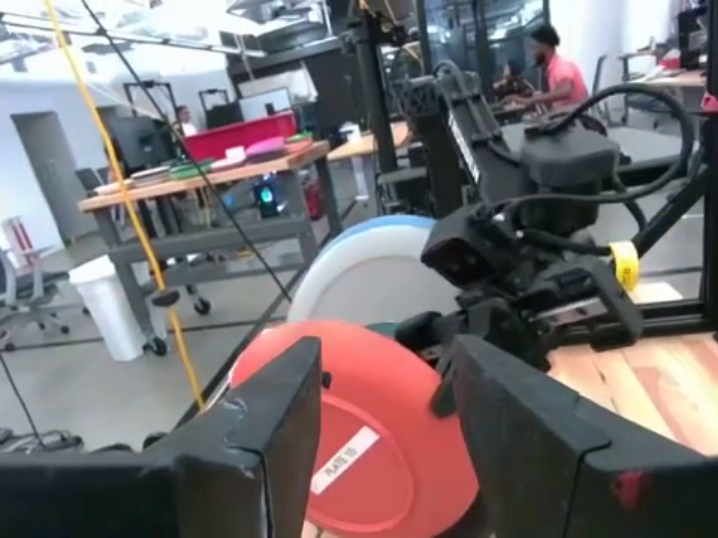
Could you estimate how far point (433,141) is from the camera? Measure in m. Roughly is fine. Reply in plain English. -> Looking through the camera, point (433,141) is about 0.6 m away.
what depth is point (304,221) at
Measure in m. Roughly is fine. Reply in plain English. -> Along the camera's viewing axis, point (304,221) is 2.4 m out.
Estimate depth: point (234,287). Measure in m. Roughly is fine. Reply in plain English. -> The camera sees point (234,287) at a depth of 3.9 m.
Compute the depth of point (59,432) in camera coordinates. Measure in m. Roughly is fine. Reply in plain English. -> The scene depth at point (59,432) is 2.3 m.
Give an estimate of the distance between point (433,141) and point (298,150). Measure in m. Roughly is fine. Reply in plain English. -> The direct distance between point (433,141) and point (298,150) works out to 2.0 m.
